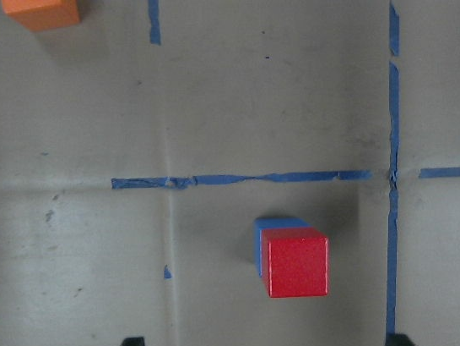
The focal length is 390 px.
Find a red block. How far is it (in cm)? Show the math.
Position in the image: (294, 253)
Edges: (294, 227), (296, 296)
Span in pixels = √((296 − 294)² + (296 − 227)²) = 69 px
True span ≈ 6.0 cm
Depth = focal length × true span / span in pixels = 390 × 6.0 / 69 = 33.9 cm
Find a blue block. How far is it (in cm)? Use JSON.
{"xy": [289, 222], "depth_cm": 38.8}
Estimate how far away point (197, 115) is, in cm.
39.1
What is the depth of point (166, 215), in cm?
40.3
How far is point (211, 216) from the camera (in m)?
0.405
